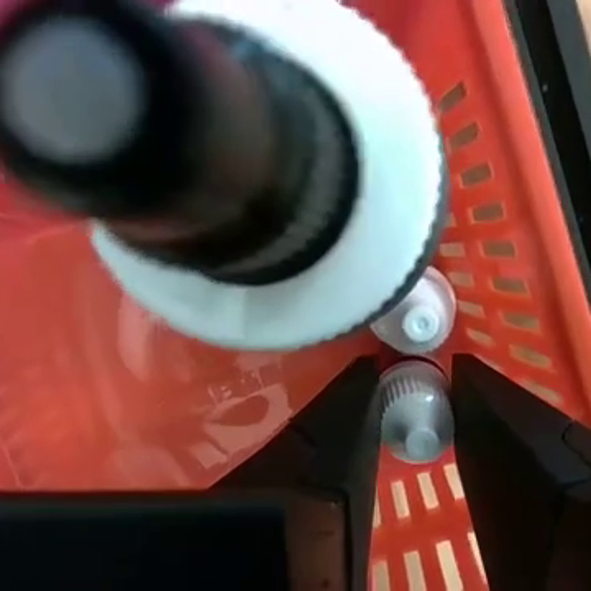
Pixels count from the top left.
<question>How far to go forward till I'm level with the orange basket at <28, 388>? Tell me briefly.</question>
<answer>2.3 cm from the fingertips.</answer>
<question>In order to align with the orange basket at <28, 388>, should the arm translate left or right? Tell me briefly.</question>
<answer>The answer is left.</answer>
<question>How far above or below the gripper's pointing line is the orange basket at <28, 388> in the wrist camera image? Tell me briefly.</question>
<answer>1.5 cm down in the tool frame.</answer>
